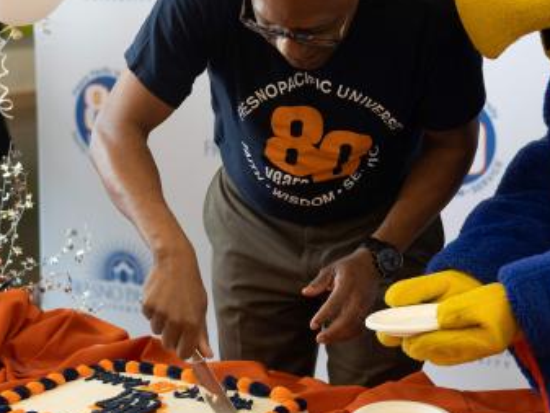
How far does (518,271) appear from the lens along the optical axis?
3.69ft

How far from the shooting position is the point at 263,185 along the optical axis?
180cm

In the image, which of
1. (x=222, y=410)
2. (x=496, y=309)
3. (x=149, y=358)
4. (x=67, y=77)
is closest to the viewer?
(x=496, y=309)

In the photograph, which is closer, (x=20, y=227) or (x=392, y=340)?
(x=392, y=340)

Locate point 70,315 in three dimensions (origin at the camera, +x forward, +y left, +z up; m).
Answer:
(1.69, 0.33, -0.18)

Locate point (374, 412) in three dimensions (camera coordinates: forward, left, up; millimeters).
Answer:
(1230, -117, -242)

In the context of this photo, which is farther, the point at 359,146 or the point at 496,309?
the point at 359,146

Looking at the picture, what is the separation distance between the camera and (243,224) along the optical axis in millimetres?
1887

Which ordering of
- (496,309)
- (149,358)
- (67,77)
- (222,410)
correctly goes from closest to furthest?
(496,309), (222,410), (149,358), (67,77)

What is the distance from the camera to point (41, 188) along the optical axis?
3258 mm

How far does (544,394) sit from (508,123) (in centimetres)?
125

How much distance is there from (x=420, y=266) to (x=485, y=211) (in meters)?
0.50

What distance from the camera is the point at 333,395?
1441mm

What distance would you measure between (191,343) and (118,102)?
0.50m

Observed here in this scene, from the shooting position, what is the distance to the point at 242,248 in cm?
189

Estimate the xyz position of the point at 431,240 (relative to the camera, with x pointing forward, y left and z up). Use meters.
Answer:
(1.90, -0.29, -0.06)

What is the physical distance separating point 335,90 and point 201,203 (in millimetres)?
1280

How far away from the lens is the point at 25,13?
1.75 metres

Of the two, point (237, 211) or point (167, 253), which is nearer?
point (167, 253)

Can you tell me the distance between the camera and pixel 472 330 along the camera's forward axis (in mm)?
1122

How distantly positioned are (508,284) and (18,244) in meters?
2.67

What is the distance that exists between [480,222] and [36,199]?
226cm

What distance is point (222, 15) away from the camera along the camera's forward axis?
1.64m
